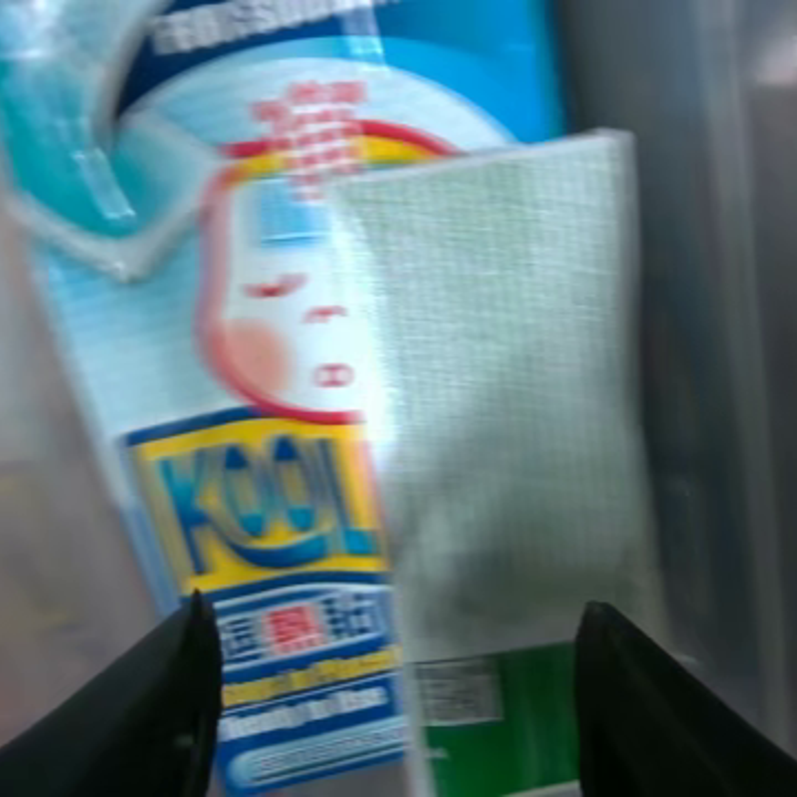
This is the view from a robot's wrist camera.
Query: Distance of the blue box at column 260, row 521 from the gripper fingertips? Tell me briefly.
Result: About 2.4 in straight-line.
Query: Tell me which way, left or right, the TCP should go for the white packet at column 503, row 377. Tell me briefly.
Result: Hmm, right.
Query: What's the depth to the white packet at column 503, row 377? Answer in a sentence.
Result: I'd say 4.7 in.
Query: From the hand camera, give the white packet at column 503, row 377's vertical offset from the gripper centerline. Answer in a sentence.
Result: Jog 1.0 in up.
